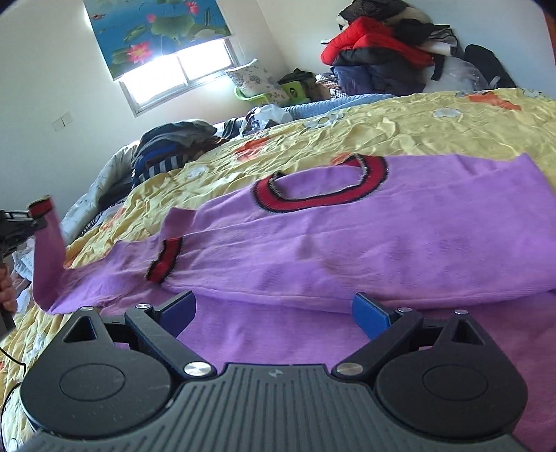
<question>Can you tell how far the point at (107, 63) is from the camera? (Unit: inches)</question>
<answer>57.3 in.</answer>
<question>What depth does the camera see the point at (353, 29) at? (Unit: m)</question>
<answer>1.084 m.</answer>
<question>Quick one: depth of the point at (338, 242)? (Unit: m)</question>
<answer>0.211 m.</answer>
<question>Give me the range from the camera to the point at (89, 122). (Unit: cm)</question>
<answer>154.2 cm.</answer>
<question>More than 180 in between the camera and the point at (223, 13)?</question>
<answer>No.</answer>
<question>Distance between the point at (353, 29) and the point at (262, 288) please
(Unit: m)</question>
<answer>1.554 m.</answer>
